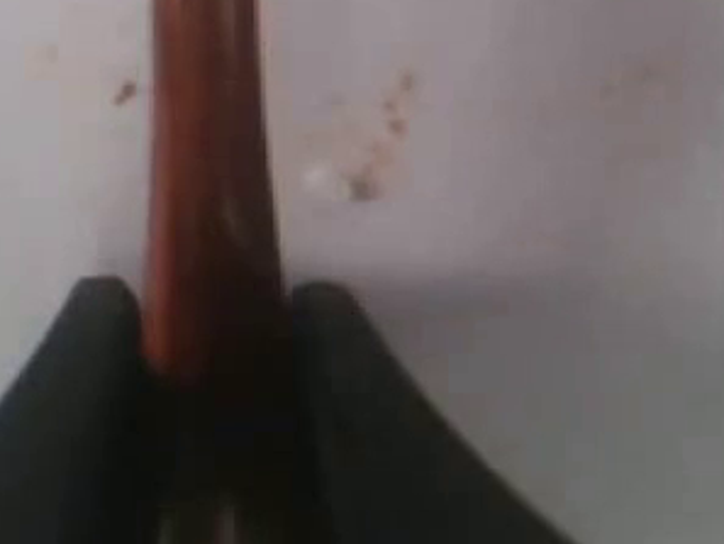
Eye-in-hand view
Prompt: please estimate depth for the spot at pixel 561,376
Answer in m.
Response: 0.145 metres

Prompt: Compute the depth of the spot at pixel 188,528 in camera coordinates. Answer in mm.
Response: 113 millimetres

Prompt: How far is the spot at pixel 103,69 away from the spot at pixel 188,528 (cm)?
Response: 4.6 centimetres

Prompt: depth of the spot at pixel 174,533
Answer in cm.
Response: 11.3 centimetres

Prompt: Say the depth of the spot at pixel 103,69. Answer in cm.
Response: 12.0 centimetres

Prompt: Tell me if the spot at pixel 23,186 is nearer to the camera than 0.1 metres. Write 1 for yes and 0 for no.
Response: 0

